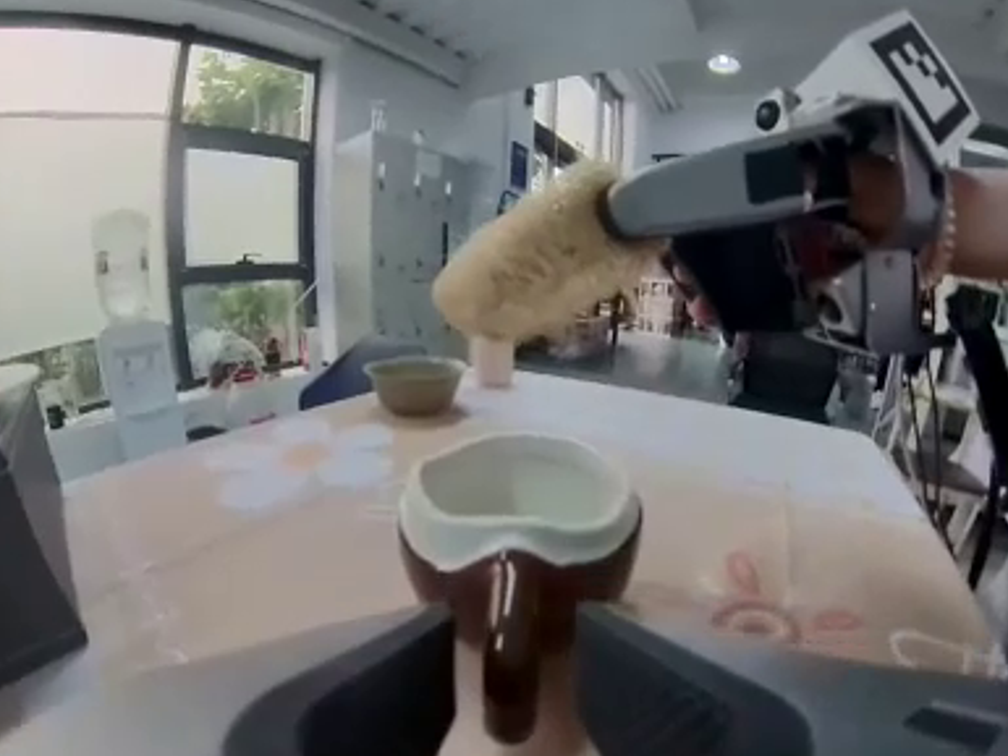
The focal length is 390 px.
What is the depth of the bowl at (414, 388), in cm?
41.4
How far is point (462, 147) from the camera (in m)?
2.903
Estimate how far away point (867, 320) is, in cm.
13.9
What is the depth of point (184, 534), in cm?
19.6
